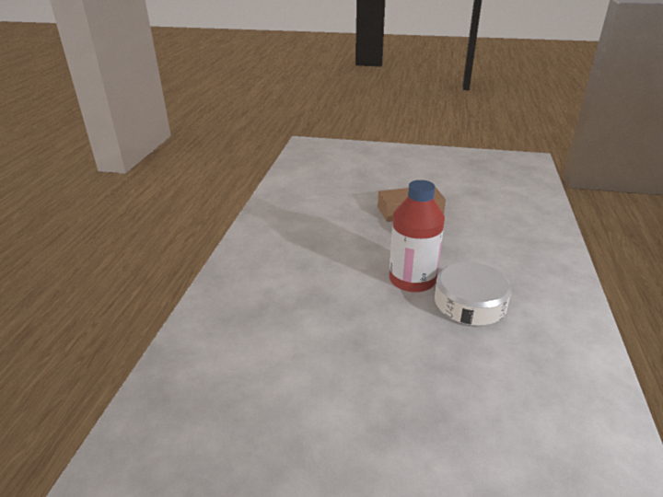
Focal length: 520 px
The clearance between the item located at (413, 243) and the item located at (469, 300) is 1 centimetre.
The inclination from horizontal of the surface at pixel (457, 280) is 0 degrees.
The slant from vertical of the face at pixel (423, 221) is 34 degrees.
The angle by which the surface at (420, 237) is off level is 90 degrees.
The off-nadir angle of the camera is 56 degrees.
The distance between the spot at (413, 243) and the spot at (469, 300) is 9 centimetres.
